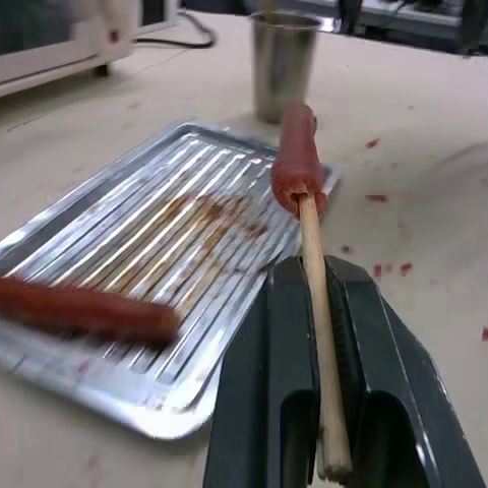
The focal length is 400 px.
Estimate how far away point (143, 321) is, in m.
0.174
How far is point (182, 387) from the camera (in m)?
0.159
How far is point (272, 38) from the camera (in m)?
0.329
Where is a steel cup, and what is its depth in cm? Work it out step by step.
Pixel: (284, 61)
Edge pixels: (253, 66), (310, 66)
Size in pixels = 310 - 253 = 57 px
Physical size ~ 5.1 cm
Depth = focal length * physical size / size in pixels = 400 * 5.1 / 57 = 35.8 cm
